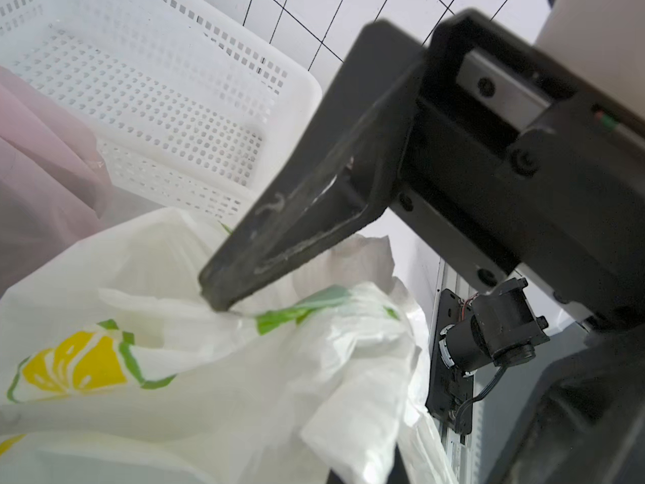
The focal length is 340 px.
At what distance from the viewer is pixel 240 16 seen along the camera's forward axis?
617mm

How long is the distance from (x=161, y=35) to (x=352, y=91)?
47.7cm

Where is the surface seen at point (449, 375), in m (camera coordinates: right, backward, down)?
(0.176, -0.454, 0.171)

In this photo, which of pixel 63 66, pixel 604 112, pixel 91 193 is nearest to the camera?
pixel 604 112

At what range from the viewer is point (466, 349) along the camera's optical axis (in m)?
0.431

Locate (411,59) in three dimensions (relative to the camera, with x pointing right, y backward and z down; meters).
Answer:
(0.023, -0.083, -0.043)

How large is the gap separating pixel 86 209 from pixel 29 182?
0.142ft

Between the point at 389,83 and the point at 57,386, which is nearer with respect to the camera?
the point at 389,83

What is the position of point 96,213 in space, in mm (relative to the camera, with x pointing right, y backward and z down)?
(-174, -286, -21)

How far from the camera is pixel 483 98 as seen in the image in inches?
3.57

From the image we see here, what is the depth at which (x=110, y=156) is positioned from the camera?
0.307m

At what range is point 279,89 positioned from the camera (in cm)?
49.2

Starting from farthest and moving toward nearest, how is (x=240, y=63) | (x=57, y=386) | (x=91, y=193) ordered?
1. (x=240, y=63)
2. (x=91, y=193)
3. (x=57, y=386)

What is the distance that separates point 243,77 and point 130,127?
16.2 cm

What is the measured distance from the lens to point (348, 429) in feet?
0.227

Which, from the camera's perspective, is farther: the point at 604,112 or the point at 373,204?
the point at 373,204

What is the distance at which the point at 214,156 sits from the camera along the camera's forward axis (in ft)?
1.499

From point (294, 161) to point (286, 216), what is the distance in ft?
0.043

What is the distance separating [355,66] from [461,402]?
464 mm

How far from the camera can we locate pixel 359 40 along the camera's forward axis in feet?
0.284

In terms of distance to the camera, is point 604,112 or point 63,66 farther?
point 63,66

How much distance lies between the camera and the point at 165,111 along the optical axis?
45.5 cm

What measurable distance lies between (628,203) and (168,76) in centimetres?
53.1
